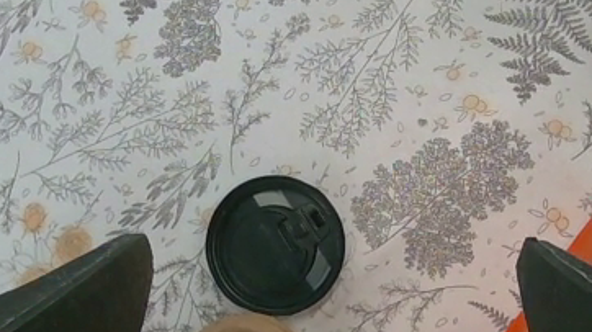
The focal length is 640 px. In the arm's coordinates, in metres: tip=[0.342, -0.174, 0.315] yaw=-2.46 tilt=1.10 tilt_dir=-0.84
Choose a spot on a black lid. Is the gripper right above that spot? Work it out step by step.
Black lid: at (275, 231)
Where the gripper would land: (383, 297)
Gap right in the picture ≈ -0.072 m
Gap up in the picture ≈ 0.044 m
Picture right, in the arm's axes = (cos(yaw), sin(yaw)) = (cos(-2.46), sin(-2.46)) = (-0.777, -0.630)
Picture up, in the arm's axes = (-sin(yaw), cos(yaw)) = (0.630, -0.777)
Move = gap right * picture right + gap up * picture up = -0.072 * (-0.777, -0.630) + 0.044 * (0.630, -0.777) = (0.084, 0.011) m
New position = tip + move = (0.342, -0.174) + (0.084, 0.011) = (0.426, -0.163) m
Distance to move = sqrt(0.084^2 + 0.011^2) = 0.085 m
Lined up (within 0.02 m)? 0.085 >= 0.02, so no
